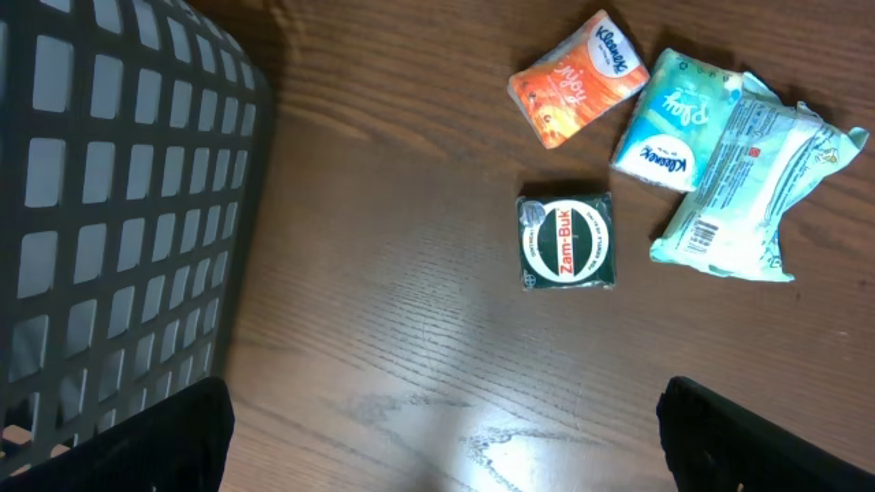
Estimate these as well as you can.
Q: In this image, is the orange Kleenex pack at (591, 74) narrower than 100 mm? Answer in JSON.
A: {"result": true}
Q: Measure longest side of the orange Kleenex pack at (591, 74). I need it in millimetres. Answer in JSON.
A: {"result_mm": 74}
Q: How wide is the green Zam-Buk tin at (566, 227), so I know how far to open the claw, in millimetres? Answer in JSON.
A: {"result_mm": 60}
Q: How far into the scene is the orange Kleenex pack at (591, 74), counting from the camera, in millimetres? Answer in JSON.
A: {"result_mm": 268}
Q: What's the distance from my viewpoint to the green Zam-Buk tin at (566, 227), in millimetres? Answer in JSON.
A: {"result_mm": 293}
